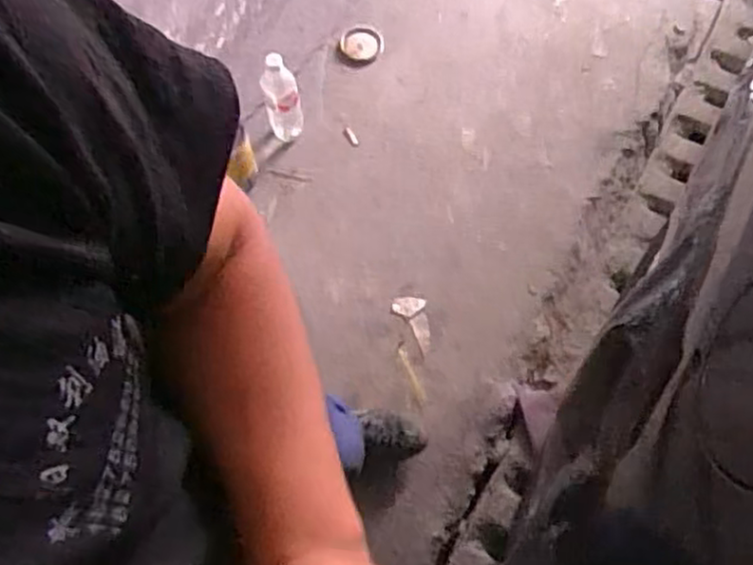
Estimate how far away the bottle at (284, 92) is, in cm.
154.1
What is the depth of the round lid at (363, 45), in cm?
168.8
